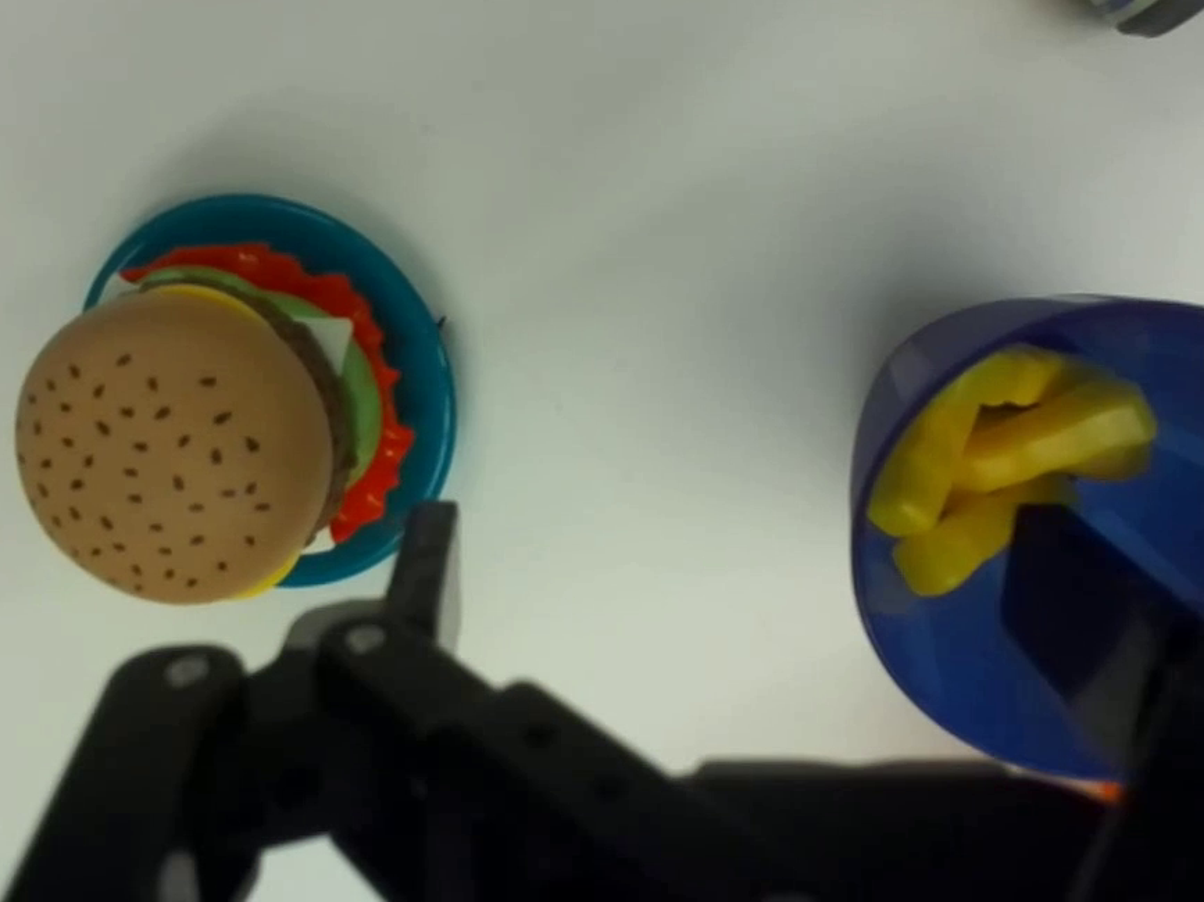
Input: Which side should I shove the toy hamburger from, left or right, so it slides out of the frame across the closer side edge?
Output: Right.
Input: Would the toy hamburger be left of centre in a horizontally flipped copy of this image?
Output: No.
